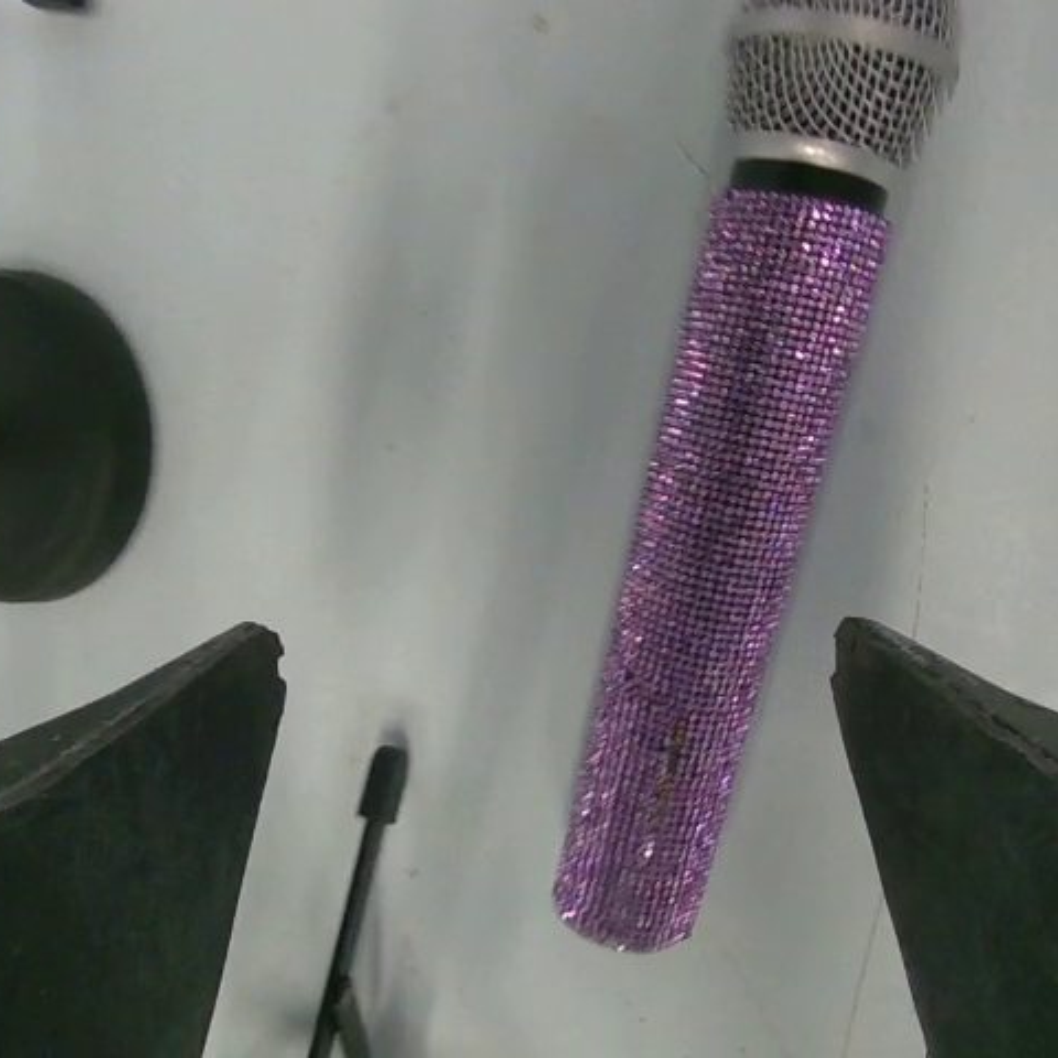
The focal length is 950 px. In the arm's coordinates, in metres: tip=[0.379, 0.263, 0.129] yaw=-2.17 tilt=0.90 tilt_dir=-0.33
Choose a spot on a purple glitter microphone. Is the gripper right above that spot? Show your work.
Purple glitter microphone: at (845, 65)
Spot straight below the gripper: (663, 598)
Gap right in the image ≈ 0.041 m
Gap up in the image ≈ 0.110 m
Image right, in the arm's axes = (cos(yaw), sin(yaw)) = (cos(-2.17), sin(-2.17)) = (-0.564, -0.826)
Image up, in the arm's axes = (-sin(yaw), cos(yaw)) = (0.826, -0.564)
Move = gap right × image right + gap up × image up = 0.041 × (-0.564, -0.826) + 0.110 × (0.826, -0.564) = (0.068, -0.096) m
New position = tip + move = (0.379, 0.263) + (0.068, -0.096) = (0.447, 0.167) m
Length of the move = √(0.068² + (-0.096)²) = 0.118 m
Lined up (within 0.02 m)? 0.118 ≥ 0.02, so no
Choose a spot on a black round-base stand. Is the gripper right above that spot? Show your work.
Black round-base stand: at (3, 439)
Spot straight below the gripper: (663, 598)
Gap right in the image ≈ -0.216 m
Gap up in the image ≈ 0.044 m
Image right, in the arm's axes = (cos(yaw), sin(yaw)) = (cos(-2.17), sin(-2.17)) = (-0.564, -0.826)
Image up, in the arm's axes = (-sin(yaw), cos(yaw)) = (0.826, -0.564)
Move = gap right × image right + gap up × image up = -0.216 × (-0.564, -0.826) + 0.044 × (0.826, -0.564) = (0.158, 0.154) m
New position = tip + move = (0.379, 0.263) + (0.158, 0.154) = (0.537, 0.417) m
Length of the move = √(0.158² + 0.154²) = 0.221 m
Lined up (within 0.02 m)? 0.221 ≥ 0.02, so no
